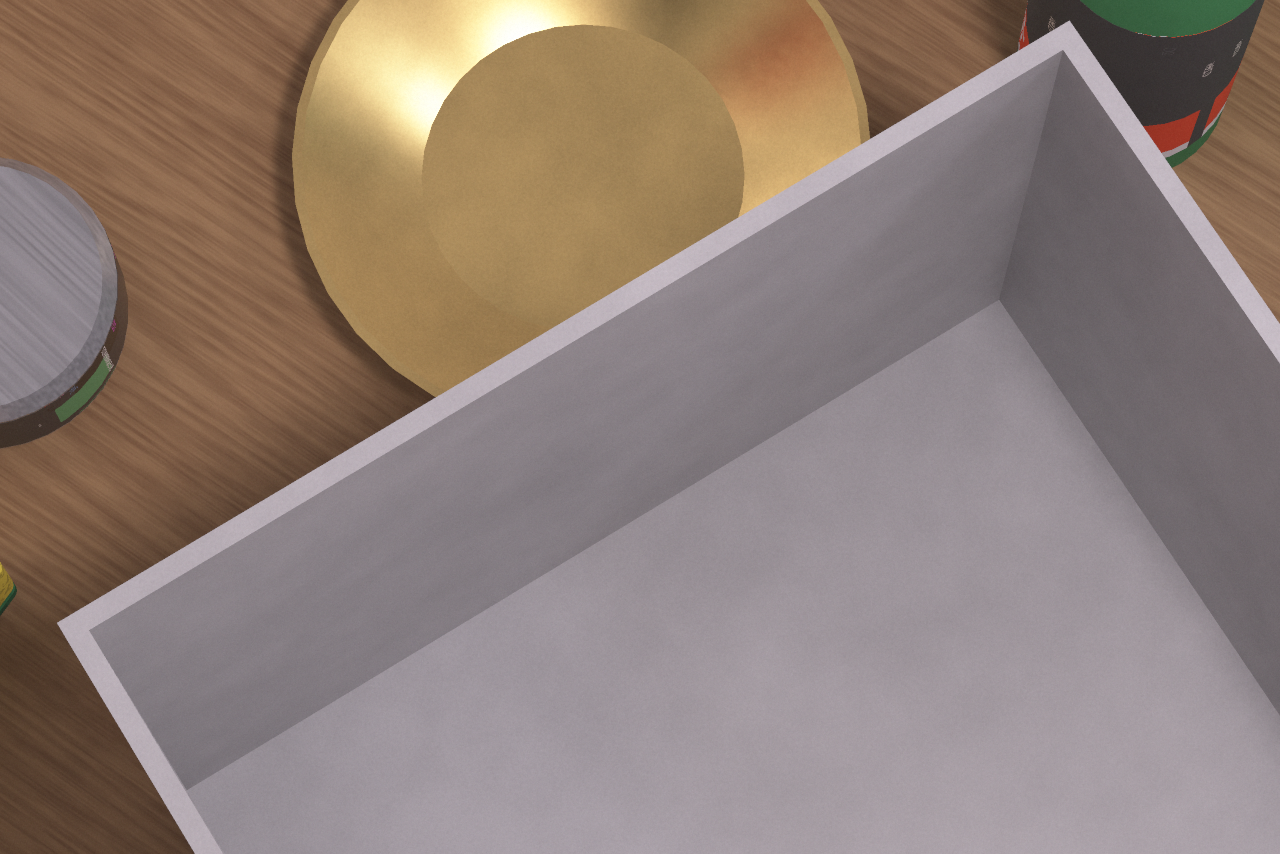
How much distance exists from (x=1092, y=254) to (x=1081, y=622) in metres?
0.146

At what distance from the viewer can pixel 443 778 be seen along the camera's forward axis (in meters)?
1.244

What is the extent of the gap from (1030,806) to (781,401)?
0.463 ft

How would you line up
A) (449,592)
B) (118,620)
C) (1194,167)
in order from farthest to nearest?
(1194,167)
(449,592)
(118,620)

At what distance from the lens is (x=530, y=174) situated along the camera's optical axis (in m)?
1.293

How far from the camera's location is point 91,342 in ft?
4.098

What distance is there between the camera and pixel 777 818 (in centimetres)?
124.0

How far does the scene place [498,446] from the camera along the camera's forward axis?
110.1 cm

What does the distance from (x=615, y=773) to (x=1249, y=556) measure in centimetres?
20.2

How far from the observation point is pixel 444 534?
1.150 meters

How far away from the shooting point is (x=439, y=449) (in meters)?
1.071

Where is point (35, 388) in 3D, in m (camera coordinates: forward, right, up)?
(1.244, -0.180, 0.011)

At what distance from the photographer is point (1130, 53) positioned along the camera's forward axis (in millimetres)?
1192

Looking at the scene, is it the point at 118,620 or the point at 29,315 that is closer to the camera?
the point at 118,620

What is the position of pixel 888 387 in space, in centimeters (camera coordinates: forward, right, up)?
(127.5, 7.6, 1.2)

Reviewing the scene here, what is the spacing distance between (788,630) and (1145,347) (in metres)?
0.159

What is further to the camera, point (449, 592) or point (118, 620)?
point (449, 592)

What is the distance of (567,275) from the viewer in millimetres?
1285

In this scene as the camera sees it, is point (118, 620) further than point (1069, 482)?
No

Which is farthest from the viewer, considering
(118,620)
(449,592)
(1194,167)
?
(1194,167)

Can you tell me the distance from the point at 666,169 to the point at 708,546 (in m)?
0.120

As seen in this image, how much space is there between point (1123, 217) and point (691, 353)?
0.122m

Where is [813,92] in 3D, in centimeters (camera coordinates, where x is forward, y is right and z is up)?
(128.6, 5.3, 10.3)
